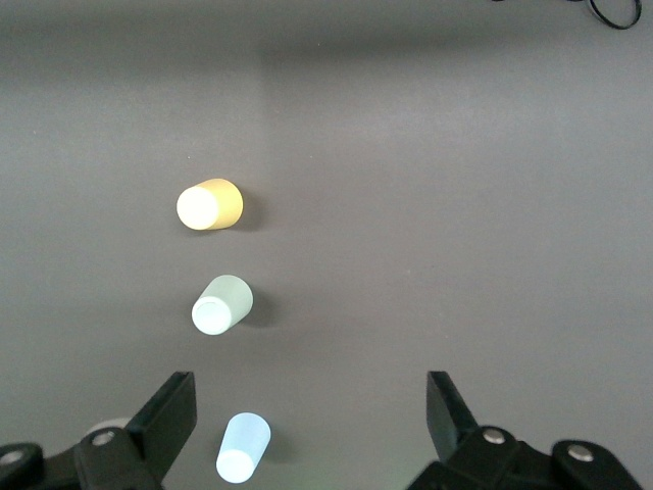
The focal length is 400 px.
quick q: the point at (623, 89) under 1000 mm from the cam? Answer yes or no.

yes

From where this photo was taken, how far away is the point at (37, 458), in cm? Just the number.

9.8

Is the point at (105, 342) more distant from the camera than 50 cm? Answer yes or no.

yes

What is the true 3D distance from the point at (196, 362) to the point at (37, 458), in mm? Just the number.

588

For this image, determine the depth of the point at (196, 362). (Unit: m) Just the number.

0.650

